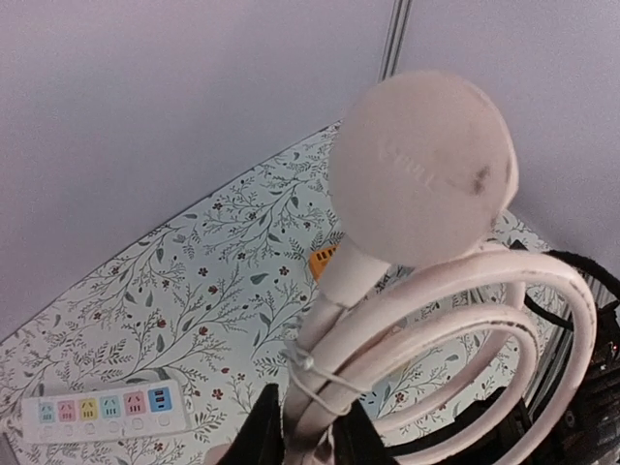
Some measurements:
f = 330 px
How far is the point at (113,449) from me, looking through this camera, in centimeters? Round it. 36 centimeters
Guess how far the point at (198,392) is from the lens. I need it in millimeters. 437 millimeters
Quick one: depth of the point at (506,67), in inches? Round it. 22 inches
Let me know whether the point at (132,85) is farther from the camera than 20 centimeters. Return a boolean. true
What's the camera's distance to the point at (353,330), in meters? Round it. 0.07 meters
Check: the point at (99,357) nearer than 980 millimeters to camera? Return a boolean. true
